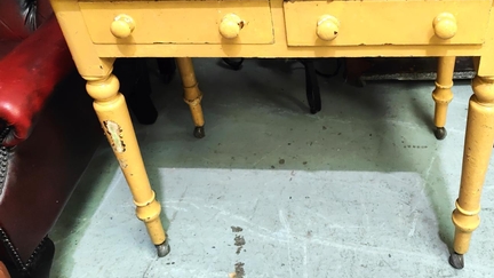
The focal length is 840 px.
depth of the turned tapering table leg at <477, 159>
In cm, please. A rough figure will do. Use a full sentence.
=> In camera coordinates, the turned tapering table leg at <477, 159> has a depth of 174 cm.
